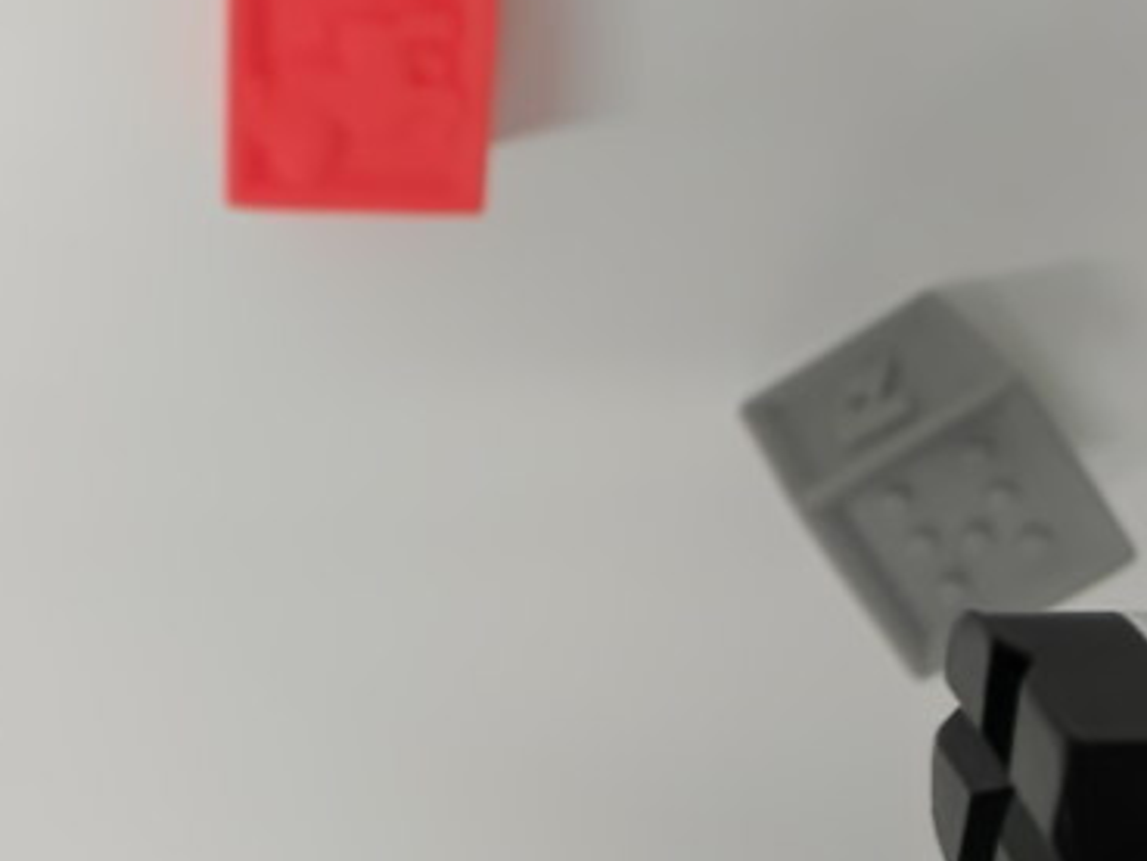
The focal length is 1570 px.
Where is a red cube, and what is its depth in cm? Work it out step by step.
Location: (365, 23)
Edges: (232, 63), (494, 67)
Size in the image = sqrt((494 - 232)^2 + (67 - 63)^2) = 262 px
Actual size ≈ 5.3 cm
Depth = focal length * actual size / size in the image = 1570 * 5.3 / 262 = 31.8 cm
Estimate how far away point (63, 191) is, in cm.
37.8
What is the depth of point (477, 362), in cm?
38.8
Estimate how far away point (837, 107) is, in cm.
36.9
